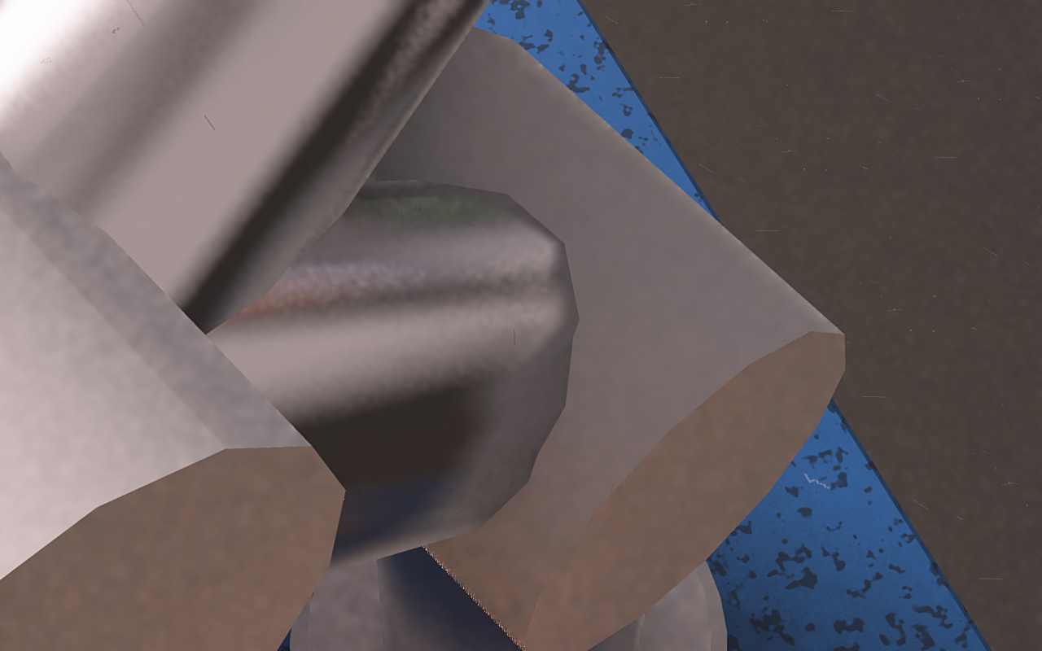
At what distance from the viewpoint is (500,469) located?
324 millimetres

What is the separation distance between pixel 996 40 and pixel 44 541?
161.9 cm

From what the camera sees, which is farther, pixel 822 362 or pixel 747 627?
pixel 747 627

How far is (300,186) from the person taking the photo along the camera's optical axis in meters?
0.282

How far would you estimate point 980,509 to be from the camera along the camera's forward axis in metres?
1.543

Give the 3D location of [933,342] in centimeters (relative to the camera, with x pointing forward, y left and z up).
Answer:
(161.0, -30.1, -1.3)

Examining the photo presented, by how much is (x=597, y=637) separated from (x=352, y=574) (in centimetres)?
12.3

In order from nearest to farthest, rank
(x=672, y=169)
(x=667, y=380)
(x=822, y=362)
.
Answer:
(x=667, y=380), (x=822, y=362), (x=672, y=169)

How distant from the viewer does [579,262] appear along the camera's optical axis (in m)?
0.341

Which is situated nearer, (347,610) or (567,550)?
(567,550)

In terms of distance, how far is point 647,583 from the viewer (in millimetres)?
377

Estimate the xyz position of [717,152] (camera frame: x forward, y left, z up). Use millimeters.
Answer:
(1691, -151, 133)

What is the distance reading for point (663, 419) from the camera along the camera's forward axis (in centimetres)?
32.7

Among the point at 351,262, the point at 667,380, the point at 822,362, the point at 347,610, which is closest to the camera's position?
the point at 351,262

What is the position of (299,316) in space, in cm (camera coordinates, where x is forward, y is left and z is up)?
(28.1, 2.8, 0.1)

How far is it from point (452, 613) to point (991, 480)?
119.5 centimetres

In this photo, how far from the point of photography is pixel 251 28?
27.8 cm

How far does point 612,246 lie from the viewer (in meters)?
0.342

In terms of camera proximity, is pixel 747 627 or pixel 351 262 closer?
pixel 351 262

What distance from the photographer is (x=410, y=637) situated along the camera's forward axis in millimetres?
436

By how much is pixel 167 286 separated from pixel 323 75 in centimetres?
4.3

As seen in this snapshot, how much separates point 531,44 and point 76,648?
1.310ft

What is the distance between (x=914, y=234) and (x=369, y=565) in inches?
47.93
